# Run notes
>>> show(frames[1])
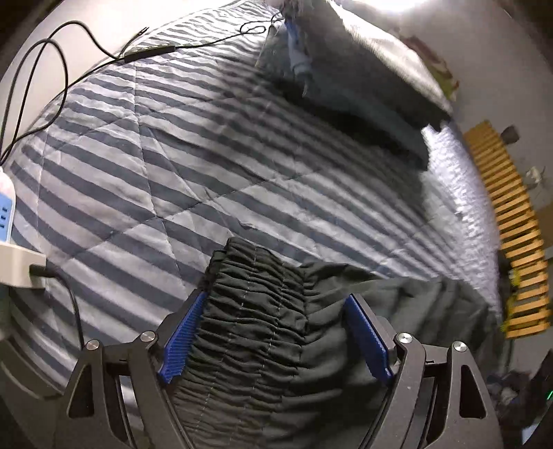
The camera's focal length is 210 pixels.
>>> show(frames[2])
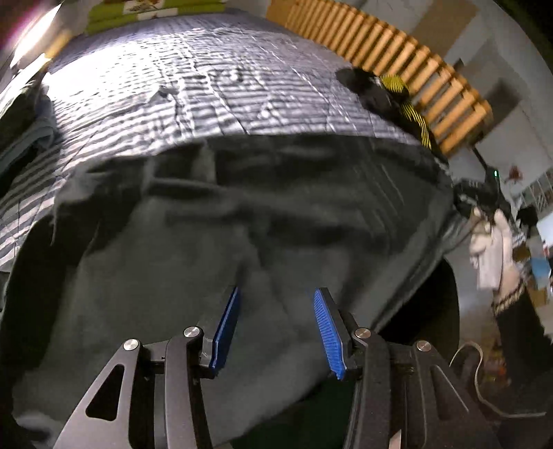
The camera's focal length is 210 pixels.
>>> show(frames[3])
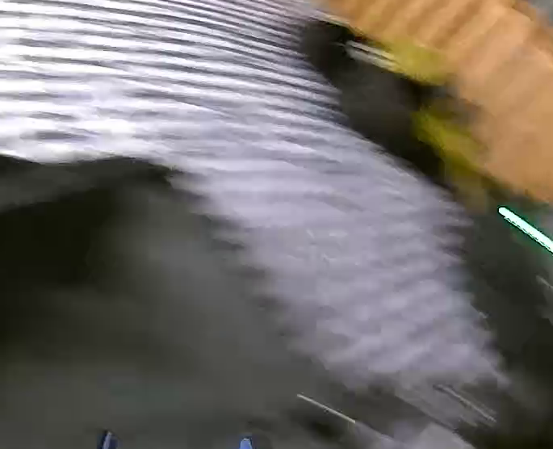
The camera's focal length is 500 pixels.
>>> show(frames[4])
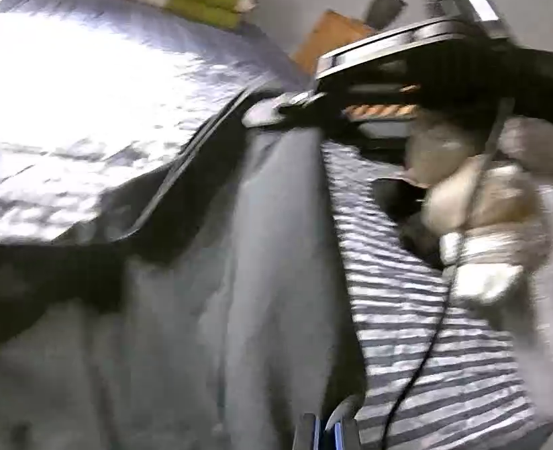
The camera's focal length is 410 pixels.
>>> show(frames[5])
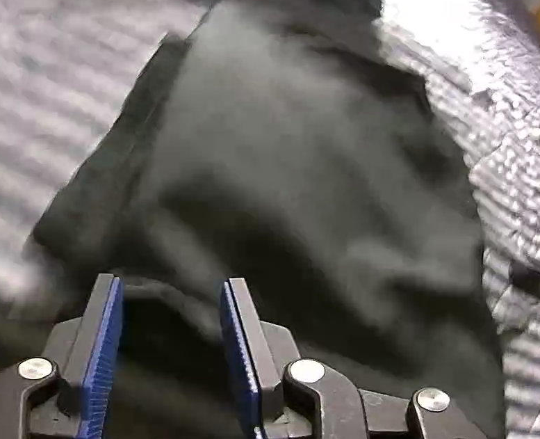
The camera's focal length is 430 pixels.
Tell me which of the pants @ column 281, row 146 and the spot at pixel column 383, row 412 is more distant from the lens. pants @ column 281, row 146
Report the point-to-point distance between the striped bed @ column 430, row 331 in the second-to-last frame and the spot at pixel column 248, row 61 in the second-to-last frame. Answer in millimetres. 945
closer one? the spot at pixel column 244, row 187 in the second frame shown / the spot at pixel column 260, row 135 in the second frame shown spot at pixel column 244, row 187 in the second frame shown
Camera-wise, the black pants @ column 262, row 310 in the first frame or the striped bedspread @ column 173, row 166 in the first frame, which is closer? black pants
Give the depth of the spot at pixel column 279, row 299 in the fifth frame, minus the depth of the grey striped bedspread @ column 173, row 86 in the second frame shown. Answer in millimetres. -102
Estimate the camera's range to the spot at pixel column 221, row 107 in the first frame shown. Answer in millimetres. 176
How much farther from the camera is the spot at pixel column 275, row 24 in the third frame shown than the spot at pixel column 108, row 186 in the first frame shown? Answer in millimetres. 522
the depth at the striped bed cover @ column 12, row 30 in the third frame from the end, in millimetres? 339
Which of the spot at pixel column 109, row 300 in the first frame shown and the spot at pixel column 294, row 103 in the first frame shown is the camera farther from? spot at pixel column 294, row 103 in the first frame shown
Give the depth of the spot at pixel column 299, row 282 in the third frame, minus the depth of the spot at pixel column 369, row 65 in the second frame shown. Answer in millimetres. -282
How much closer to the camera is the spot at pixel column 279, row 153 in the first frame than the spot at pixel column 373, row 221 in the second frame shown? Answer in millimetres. 92
